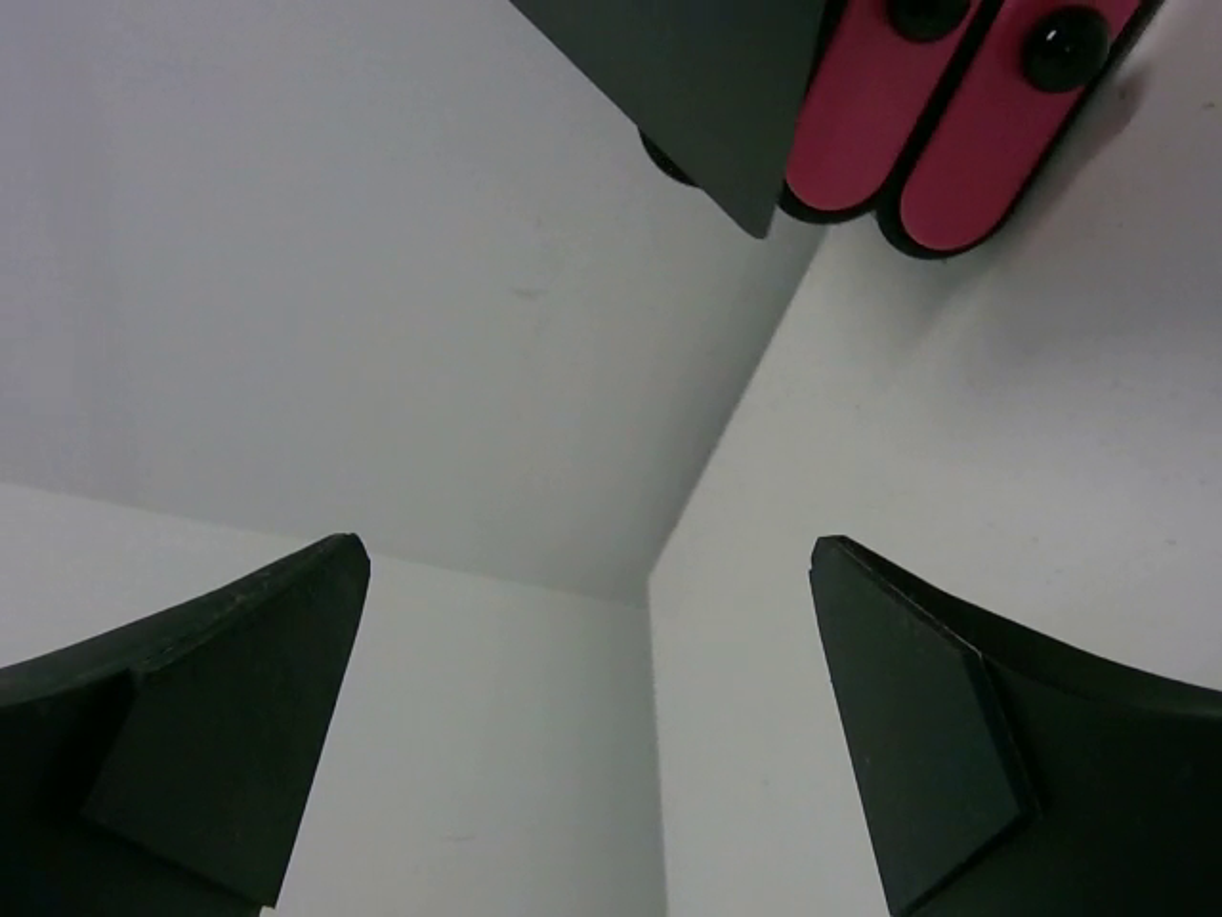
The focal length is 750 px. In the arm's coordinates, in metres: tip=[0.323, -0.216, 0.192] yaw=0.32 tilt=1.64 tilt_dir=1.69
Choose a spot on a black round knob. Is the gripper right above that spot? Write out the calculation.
Black round knob: pixel (1066, 48)
Going straight down, the gripper lands: right of the picture
Offset right in the picture ≈ 0.107 m, after correcting for the viewing angle (in raw pixels, the point is left of the landing spot)
Offset up in the picture ≈ 0.207 m
Picture right, in the arm's axes = (cos(yaw), sin(yaw)) = (cos(0.32), sin(0.32)) = (0.949, 0.315)
Picture up, in the arm's axes = (-sin(yaw), cos(yaw)) = (-0.315, 0.949)
Move = offset right · picture right + offset up · picture up = 0.107 · (0.949, 0.315) + 0.207 · (-0.315, 0.949) = (0.036, 0.230) m
New position = tip + move = (0.323, -0.216) + (0.036, 0.230) = (0.359, 0.014) m
Distance to move = √(0.036² + 0.230²) = 0.233 m
Lined up (within 0.02 m)? 0.233 ≥ 0.02, so no
